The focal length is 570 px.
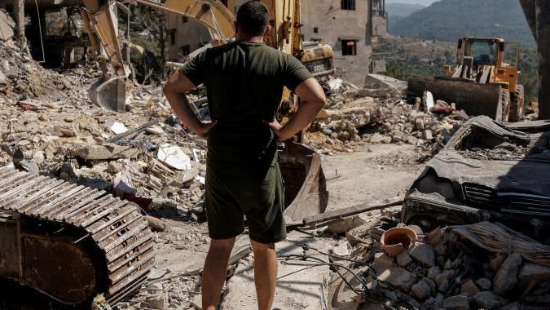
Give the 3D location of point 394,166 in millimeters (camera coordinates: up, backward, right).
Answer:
(-243, -11602, 2461)

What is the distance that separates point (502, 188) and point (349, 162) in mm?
6782

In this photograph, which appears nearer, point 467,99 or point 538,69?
point 538,69

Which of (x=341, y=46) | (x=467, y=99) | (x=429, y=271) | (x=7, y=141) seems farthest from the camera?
(x=341, y=46)

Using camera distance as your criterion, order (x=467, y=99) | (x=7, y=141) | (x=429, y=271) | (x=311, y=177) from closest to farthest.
(x=429, y=271)
(x=311, y=177)
(x=7, y=141)
(x=467, y=99)

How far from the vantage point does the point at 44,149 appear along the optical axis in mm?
9838

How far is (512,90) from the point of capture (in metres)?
17.3

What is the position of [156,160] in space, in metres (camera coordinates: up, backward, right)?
(-0.09, -9.53, -1.95)

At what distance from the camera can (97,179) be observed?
8.30m

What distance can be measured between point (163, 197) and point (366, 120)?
7.75 meters

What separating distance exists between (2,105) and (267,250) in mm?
11912

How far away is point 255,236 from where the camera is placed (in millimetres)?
3220

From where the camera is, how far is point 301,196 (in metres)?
6.72

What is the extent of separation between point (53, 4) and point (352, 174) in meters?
16.3

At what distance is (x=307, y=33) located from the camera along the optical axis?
110ft

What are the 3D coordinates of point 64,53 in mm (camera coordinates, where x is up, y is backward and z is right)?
(4140, -23678, -8564)

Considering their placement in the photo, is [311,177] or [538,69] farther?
[538,69]

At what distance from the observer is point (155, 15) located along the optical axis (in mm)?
36910

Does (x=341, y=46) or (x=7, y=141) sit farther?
(x=341, y=46)

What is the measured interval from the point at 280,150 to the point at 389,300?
325cm

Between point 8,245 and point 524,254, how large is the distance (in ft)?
13.6

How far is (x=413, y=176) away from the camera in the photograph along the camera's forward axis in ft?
34.1

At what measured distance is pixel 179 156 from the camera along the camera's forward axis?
32.3 ft
